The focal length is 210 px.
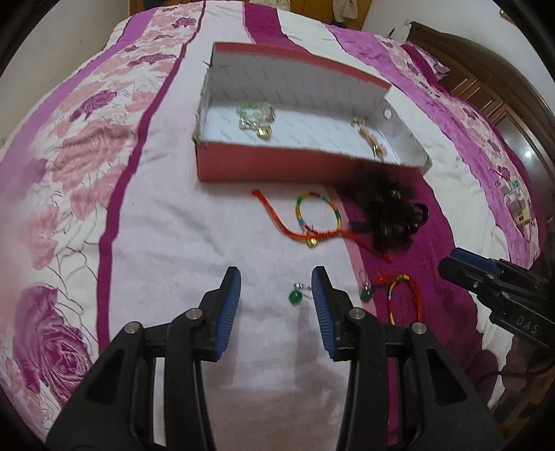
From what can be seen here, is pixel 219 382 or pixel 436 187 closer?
pixel 219 382

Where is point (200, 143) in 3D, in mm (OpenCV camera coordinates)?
(-54, -57, 142)

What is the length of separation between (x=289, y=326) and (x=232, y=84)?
28.4 cm

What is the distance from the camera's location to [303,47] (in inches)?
22.40

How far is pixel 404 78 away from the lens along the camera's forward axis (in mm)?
716

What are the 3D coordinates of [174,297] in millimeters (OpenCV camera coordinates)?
(-67, 52, 127)

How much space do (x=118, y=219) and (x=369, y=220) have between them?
0.23 metres

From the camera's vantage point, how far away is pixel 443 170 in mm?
288

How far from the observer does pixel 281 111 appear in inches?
10.31

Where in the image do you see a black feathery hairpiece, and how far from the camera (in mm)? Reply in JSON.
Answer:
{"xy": [392, 215], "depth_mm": 167}

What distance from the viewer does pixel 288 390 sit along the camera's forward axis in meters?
0.11

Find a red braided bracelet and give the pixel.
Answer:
(404, 295)

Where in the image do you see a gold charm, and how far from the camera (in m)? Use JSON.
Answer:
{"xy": [264, 132], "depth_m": 0.221}

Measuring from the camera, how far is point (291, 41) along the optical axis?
2.034 ft

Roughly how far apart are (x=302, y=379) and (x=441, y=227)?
243 mm

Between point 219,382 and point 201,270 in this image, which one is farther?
point 201,270

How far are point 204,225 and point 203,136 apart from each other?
0.355 ft

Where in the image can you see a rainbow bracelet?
[317,215]

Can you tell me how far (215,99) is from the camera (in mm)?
252

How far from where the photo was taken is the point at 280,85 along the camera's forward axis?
25.3 cm

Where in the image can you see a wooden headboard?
(486, 69)

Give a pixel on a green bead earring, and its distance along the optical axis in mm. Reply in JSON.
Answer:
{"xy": [295, 296], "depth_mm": 145}

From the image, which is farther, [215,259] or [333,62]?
[333,62]
